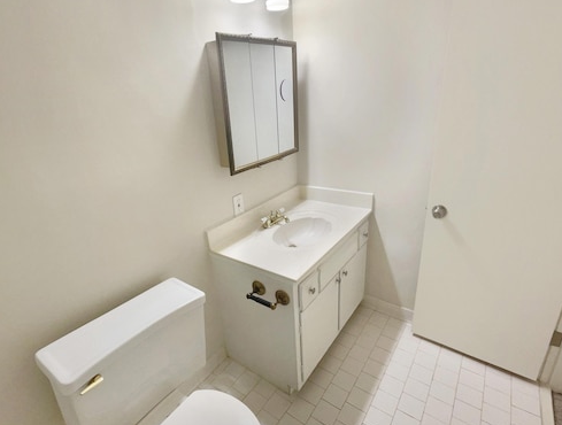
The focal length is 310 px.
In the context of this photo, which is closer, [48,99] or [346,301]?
[48,99]

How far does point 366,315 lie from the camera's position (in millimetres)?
2150

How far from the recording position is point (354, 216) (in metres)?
1.85

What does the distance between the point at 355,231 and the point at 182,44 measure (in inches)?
49.8

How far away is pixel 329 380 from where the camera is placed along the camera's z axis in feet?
5.50

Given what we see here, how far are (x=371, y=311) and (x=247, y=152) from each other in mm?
1436

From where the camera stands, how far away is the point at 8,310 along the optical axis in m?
0.88

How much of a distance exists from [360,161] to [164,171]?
115 centimetres

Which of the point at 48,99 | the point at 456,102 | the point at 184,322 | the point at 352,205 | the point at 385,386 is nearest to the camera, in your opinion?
the point at 48,99

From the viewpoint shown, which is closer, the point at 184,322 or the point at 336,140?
the point at 184,322

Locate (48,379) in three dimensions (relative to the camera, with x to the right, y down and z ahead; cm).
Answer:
(-73, 53, 94)

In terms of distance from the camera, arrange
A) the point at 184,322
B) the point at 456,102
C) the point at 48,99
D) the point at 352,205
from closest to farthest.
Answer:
the point at 48,99 → the point at 184,322 → the point at 456,102 → the point at 352,205

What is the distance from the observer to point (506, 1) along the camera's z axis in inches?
47.2

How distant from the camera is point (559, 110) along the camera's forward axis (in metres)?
1.22

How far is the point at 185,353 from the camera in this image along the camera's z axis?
1173 mm

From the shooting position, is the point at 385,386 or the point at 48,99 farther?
the point at 385,386

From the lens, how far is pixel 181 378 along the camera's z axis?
3.89ft

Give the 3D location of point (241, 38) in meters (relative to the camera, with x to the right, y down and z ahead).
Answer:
(-0.18, -0.77, 1.36)

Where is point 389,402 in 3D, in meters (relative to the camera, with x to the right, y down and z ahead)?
(0.53, 0.95, 1.56)

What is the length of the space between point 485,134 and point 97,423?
1802mm

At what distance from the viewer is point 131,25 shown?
1.05 metres

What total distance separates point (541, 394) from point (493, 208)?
992mm

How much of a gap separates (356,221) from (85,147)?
136 centimetres
